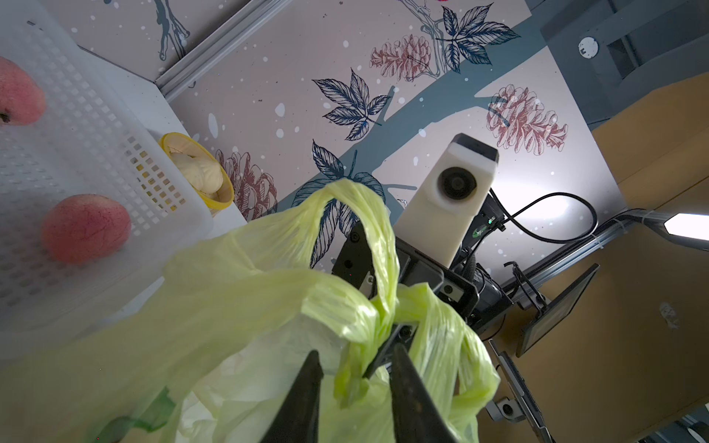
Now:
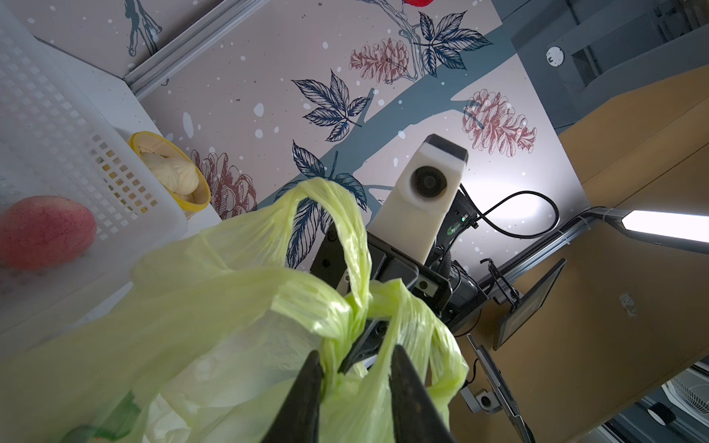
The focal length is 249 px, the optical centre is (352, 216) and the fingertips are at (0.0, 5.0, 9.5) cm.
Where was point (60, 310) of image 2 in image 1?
[100, 302]
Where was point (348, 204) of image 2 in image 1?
[376, 207]
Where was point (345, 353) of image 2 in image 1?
[371, 358]
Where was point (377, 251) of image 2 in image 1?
[402, 253]
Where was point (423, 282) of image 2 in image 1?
[448, 286]
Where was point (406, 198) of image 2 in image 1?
[432, 200]
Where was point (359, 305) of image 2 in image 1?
[386, 309]
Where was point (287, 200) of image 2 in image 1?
[313, 202]
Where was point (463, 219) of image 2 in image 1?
[489, 221]
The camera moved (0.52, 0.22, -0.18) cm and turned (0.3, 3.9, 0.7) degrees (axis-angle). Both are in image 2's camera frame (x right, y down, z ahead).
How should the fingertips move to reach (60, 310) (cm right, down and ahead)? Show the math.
In image 1: (100, 302)
Lens distortion: small
With the camera's turn undone = (100, 302) rotated by (-0.3, -3.9, -0.7) degrees = (64, 314)
Parallax in x = 64 - 60 = 4 px, too small to triangulate
Depth ~ 17.5 cm
Right of the camera ~ -20.6 cm
Down from the camera ~ 6.2 cm
Offset = (right, down, depth) - fingertips = (-20.6, 6.2, 17.5) - (0.0, 5.0, 9.5) = (-20.6, 1.2, 8.0) cm
Is that point where the fingertips would close? no
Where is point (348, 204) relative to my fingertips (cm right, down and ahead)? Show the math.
In image 1: (376, 207)
Lens distortion: small
With the camera's turn undone = (376, 207) rotated by (-0.3, -3.9, -0.7) degrees = (359, 208)
Parallax in x = 359 - 348 = 11 px
Pixels from centre = 359 - 352 = 7 px
Depth = (focal length * move right - pixels from centre * move ahead) / parallax = (249 * 0.52 - 7 * (-0.18)) / 11 = (129.48 - (-1.26)) / 11 = 130.74 / 11 = 11.9 cm
Right of the camera = (x - centre x) * depth / focal length = (348 - 352) * 11.9 / 249 = -0.2 cm
Down from the camera = (y - centre y) * depth / focal length = (204 - 216) * 11.9 / 249 = -0.6 cm
Offset = (right, down, depth) - fingertips = (-0.2, -0.6, 11.9) - (0.0, 5.0, 9.5) = (-0.2, -5.6, 2.4) cm
Is that point where the fingertips would close? no
